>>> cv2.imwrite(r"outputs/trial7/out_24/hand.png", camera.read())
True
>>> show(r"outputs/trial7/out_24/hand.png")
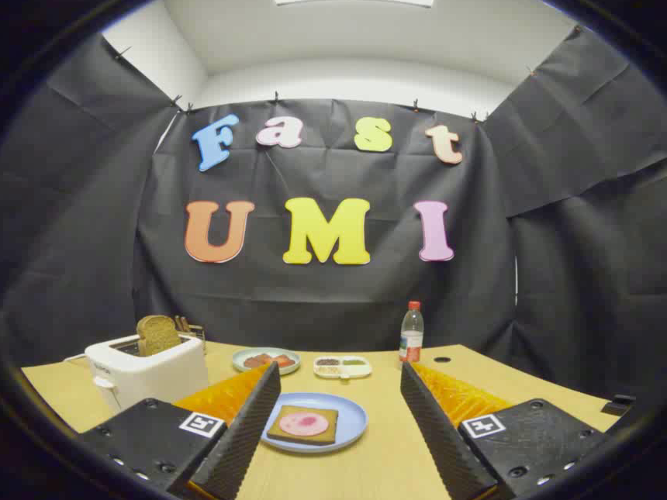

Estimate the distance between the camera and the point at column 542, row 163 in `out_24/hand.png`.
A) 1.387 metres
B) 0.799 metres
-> B
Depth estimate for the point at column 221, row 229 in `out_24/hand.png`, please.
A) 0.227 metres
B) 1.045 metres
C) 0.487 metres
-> B
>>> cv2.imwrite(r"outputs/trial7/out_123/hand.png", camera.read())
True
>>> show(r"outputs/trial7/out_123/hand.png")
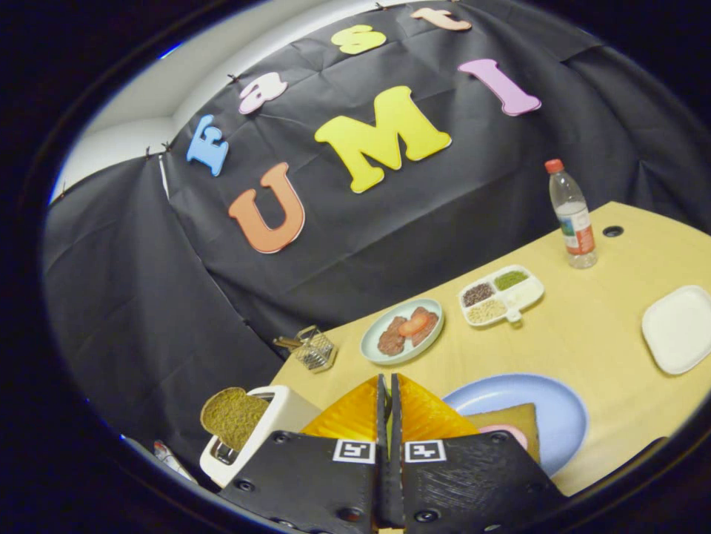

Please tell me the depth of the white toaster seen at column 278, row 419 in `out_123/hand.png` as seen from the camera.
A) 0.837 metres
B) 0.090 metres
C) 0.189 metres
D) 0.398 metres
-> C
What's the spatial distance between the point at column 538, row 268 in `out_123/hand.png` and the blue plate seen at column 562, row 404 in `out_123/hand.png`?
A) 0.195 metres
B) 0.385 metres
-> B
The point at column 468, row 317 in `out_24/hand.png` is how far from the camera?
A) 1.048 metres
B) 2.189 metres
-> A
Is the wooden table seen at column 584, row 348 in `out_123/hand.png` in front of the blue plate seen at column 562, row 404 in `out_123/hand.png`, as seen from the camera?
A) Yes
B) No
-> B
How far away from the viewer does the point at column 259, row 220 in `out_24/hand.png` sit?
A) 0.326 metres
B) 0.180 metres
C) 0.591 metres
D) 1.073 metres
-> D
